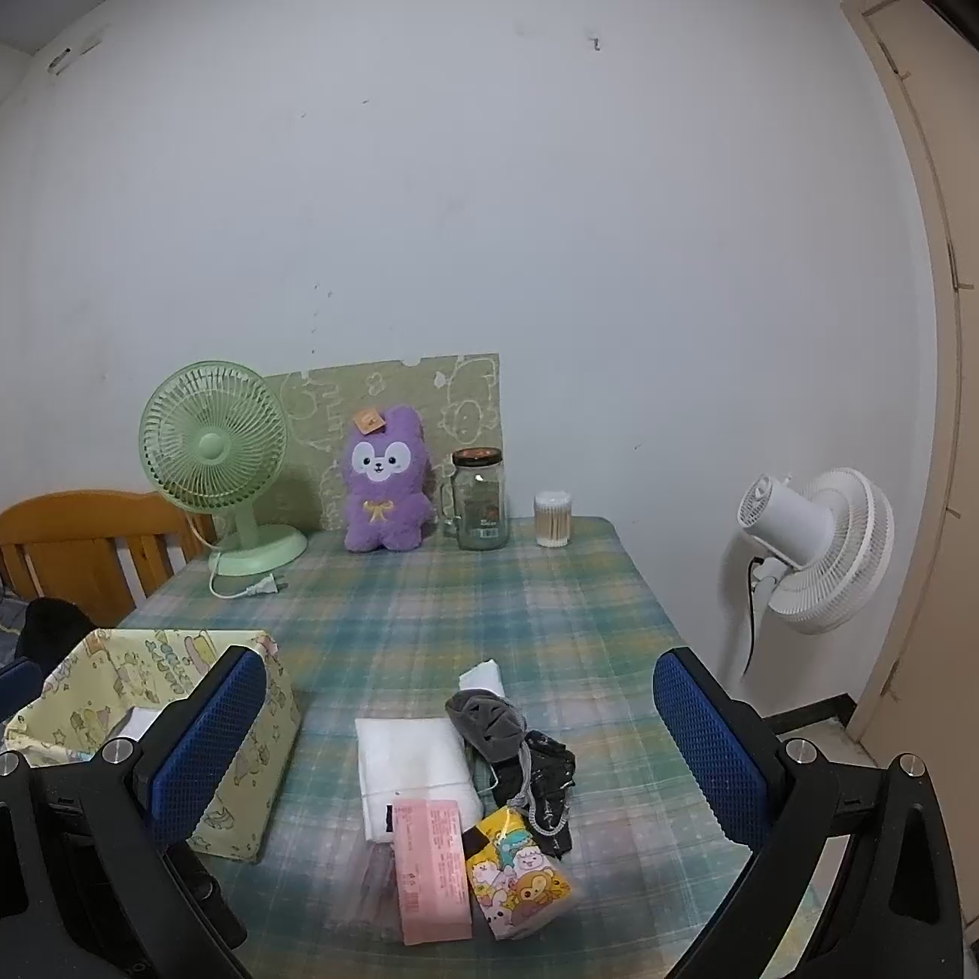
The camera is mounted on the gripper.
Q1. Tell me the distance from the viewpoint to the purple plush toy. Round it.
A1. 69 cm

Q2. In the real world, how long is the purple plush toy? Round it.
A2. 22 cm

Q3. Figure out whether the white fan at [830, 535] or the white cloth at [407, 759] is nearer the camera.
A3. the white cloth

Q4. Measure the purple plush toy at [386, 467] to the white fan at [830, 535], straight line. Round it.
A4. 72 cm

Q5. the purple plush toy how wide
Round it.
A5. 13 cm

